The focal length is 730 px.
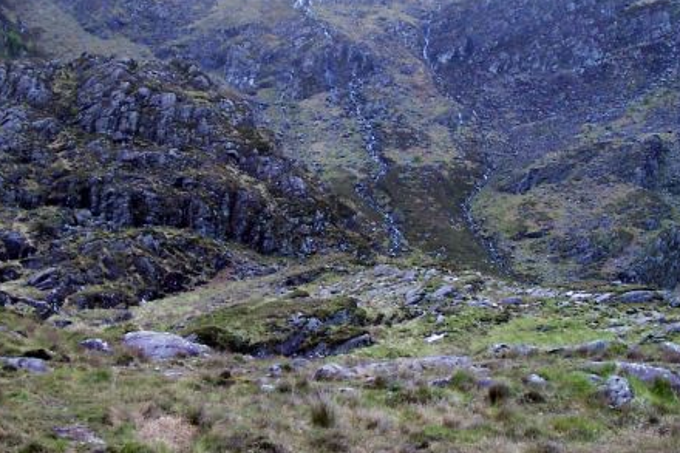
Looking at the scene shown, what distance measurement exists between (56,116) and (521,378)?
187ft

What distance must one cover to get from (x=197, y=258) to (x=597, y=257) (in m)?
41.0

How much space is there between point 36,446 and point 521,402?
44.1 ft

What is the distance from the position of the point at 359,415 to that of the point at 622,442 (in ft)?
21.3

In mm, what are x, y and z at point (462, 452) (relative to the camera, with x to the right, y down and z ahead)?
(2698, 5021, 16722)

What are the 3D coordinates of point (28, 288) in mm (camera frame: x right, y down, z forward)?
(-20079, 3998, 45370)

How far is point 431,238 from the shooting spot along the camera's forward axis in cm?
7912

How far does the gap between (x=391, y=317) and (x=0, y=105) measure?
47.0m

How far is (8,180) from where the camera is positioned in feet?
191

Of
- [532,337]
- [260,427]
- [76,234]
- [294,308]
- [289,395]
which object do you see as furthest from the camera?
[76,234]

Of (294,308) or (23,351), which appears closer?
(23,351)

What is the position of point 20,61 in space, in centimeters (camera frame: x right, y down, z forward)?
(-3432, -1778, 7476)

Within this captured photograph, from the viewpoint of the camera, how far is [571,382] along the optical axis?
899 inches

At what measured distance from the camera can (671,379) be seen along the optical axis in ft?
73.5

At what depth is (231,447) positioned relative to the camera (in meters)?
17.5

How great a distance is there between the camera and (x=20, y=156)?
202 feet

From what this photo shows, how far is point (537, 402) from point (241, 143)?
52.3 metres

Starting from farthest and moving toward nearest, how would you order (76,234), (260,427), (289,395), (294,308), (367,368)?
(76,234)
(294,308)
(367,368)
(289,395)
(260,427)

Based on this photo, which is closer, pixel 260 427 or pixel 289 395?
pixel 260 427

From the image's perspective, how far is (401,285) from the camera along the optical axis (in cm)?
4795

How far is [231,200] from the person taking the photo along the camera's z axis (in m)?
62.5

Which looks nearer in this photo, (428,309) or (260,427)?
(260,427)

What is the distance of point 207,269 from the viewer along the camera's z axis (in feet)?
179
